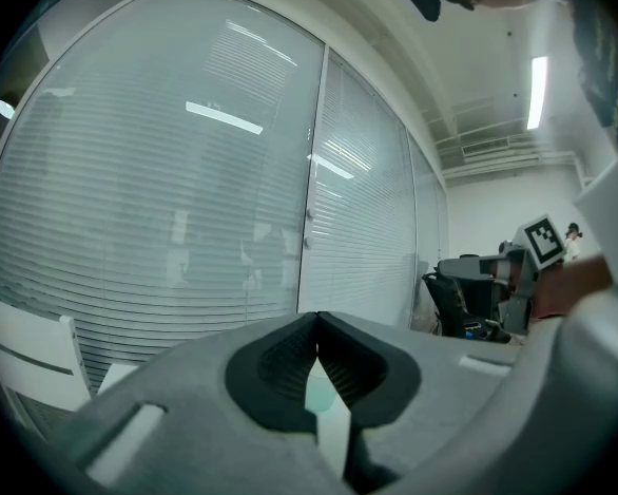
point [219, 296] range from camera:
389 millimeters
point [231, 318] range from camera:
405 millimeters
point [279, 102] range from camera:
446 millimeters
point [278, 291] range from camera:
488 millimeters
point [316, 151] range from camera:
542 millimeters
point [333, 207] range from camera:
611 millimeters
